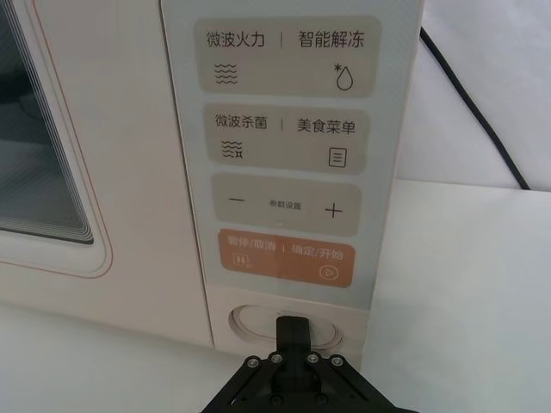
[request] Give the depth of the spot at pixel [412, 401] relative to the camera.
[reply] 18.0 cm, roughly.
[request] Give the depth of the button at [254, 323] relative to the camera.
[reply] 17.3 cm, roughly.
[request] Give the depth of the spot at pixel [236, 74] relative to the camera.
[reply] 11.2 cm, roughly.
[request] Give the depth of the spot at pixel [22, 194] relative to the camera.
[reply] 17.7 cm, roughly.
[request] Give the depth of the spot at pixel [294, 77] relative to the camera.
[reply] 10.8 cm, roughly.
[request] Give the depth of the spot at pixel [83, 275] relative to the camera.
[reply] 19.0 cm, roughly.
